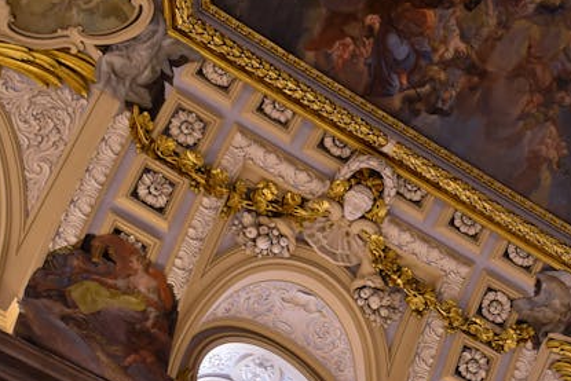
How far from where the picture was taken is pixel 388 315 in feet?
48.4

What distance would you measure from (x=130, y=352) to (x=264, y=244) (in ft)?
8.29

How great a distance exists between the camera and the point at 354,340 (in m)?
14.7

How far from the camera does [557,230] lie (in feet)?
51.4

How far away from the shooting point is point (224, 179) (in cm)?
1414

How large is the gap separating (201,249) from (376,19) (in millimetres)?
3415

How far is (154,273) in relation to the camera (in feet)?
44.0

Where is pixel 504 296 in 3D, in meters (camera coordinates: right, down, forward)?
(2.81, 1.36, 15.49)

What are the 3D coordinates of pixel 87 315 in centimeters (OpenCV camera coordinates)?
(-201, 127, 1239)

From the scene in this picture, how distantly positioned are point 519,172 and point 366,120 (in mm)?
2198

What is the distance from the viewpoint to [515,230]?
15410 millimetres

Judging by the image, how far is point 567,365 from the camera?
15.6 meters

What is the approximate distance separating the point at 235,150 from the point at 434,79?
2.60 meters

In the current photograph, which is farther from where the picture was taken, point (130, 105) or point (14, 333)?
point (130, 105)

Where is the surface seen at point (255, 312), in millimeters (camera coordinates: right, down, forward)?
(-364, 1473, 14592)

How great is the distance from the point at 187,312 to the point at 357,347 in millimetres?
2306

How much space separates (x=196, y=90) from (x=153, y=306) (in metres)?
2.66

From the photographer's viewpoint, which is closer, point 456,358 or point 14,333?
point 14,333

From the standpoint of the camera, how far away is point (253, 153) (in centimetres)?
1442

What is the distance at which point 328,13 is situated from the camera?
14.3 metres
